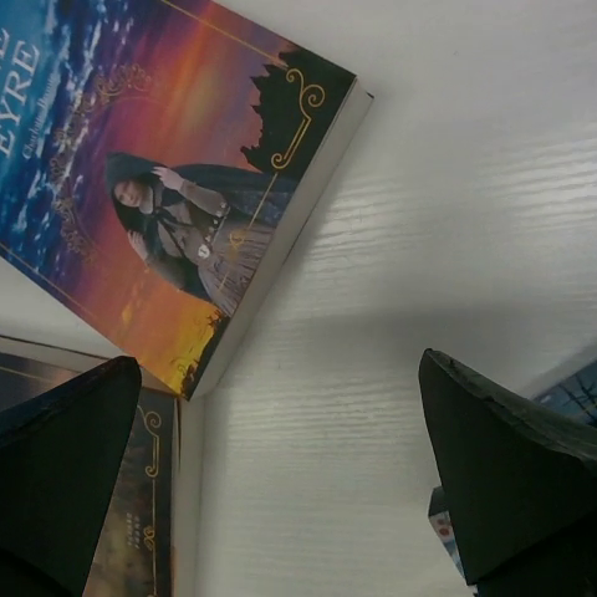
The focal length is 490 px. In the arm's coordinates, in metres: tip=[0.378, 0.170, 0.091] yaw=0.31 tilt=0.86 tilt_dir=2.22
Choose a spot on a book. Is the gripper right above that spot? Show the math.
Book: at (139, 149)
Where the gripper would land: (338, 336)
Offset right in the image ≈ -0.074 m
Offset up in the image ≈ 0.078 m
Image right, in the arm's axes = (cos(yaw), sin(yaw)) = (cos(0.31), sin(0.31)) = (0.952, 0.305)
Image up, in the arm's axes = (-sin(yaw), cos(yaw)) = (-0.305, 0.952)
Move = offset right · image right + offset up · image up = -0.074 · (0.952, 0.305) + 0.078 · (-0.305, 0.952) = (-0.094, 0.052) m
New position = tip + move = (0.378, 0.170) + (-0.094, 0.052) = (0.284, 0.222) m
Length of the move = √((-0.094)² + 0.052²) = 0.107 m
Lined up (within 0.02 m)? 0.107 ≥ 0.02, so no
